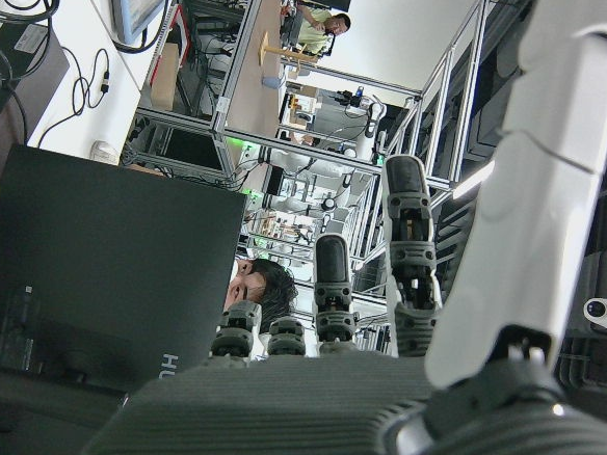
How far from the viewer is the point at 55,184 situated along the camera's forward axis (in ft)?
2.005

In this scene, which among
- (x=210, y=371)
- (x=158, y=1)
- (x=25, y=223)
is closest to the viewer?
(x=210, y=371)

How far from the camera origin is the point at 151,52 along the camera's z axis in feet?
4.087

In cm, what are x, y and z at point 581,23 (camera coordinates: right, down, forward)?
(4.6, -3.4, 8.0)

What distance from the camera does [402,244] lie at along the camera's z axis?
17.9 centimetres

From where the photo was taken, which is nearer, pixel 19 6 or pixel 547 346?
pixel 547 346

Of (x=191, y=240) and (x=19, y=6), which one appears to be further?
(x=19, y=6)

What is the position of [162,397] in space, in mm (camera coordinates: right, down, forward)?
(-25, 30, 85)

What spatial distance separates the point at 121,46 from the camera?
3.446 feet

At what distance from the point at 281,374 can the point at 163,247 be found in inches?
21.51

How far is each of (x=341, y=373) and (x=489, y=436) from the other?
3.4 centimetres

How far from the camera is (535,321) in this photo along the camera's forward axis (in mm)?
72

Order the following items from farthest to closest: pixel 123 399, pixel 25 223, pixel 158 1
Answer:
pixel 158 1 > pixel 25 223 > pixel 123 399

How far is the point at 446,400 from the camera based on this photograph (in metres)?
0.075

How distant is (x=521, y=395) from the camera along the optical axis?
67 millimetres

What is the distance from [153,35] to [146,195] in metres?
0.720

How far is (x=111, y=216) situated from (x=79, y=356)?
182 millimetres

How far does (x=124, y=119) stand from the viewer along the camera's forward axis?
116.7 centimetres

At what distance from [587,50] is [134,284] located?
600 mm

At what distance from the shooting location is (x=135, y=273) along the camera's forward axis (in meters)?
0.609

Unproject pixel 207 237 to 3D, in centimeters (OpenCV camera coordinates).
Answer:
(-12.2, 1.3, 61.0)

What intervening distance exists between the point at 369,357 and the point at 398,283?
0.079m

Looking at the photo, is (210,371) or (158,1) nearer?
(210,371)
